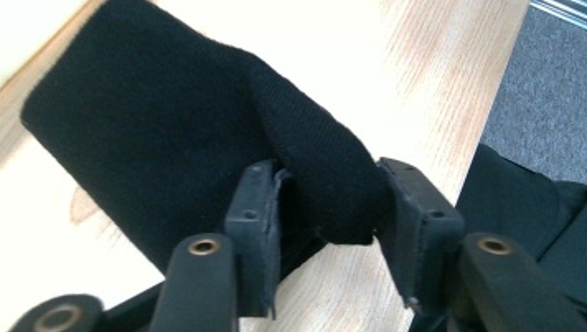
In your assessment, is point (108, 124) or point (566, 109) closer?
point (108, 124)

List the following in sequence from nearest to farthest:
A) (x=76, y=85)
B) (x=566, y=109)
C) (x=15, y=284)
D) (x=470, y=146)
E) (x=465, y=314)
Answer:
(x=465, y=314) < (x=76, y=85) < (x=15, y=284) < (x=470, y=146) < (x=566, y=109)

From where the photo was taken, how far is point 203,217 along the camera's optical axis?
3.73 inches

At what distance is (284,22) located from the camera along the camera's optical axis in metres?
0.171

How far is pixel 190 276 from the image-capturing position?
6.0 centimetres

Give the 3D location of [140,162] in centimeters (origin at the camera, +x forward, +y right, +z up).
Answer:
(9.3, -4.0, 0.1)

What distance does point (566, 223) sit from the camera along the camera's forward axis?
211 mm

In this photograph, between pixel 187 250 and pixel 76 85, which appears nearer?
pixel 187 250

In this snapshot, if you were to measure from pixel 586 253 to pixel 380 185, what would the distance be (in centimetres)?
18.8

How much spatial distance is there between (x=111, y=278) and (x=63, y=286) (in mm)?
17

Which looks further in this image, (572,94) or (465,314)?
(572,94)

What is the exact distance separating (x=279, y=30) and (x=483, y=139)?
0.759m

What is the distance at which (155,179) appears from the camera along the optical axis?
9.4 cm

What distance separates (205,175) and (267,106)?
25 mm

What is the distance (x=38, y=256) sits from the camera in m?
0.133

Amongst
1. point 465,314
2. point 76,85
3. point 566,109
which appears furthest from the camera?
point 566,109

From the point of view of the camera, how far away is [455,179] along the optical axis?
0.151 meters

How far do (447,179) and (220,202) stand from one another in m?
0.101

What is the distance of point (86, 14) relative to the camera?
6.56 inches

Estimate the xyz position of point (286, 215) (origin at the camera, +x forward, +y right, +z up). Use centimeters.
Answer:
(9.8, -0.2, -1.3)

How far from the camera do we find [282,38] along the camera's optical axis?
0.168 m

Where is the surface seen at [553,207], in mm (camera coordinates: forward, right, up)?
(216, 157, -25)

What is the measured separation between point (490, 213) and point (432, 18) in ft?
0.380
